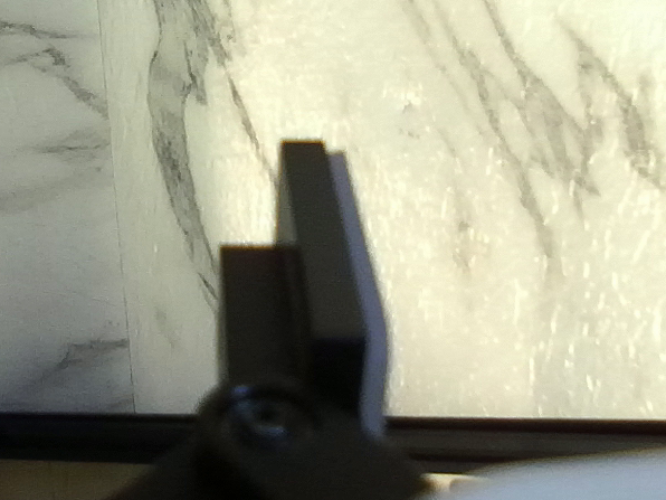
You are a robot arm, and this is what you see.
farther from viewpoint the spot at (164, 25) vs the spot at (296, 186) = the spot at (164, 25)
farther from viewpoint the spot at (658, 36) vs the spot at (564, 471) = the spot at (658, 36)
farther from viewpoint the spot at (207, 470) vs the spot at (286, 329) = the spot at (286, 329)
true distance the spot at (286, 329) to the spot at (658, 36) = 456 millimeters
